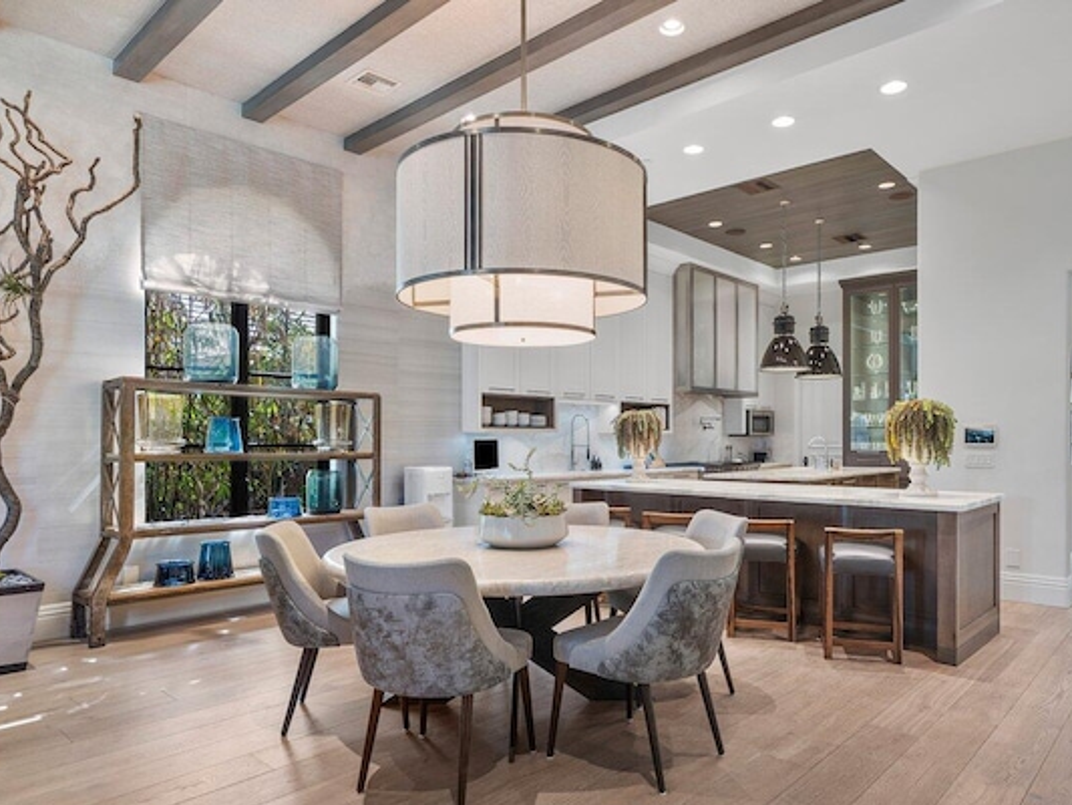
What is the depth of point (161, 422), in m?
4.46
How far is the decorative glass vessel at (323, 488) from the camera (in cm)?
514.5
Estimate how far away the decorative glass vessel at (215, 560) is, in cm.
466.8
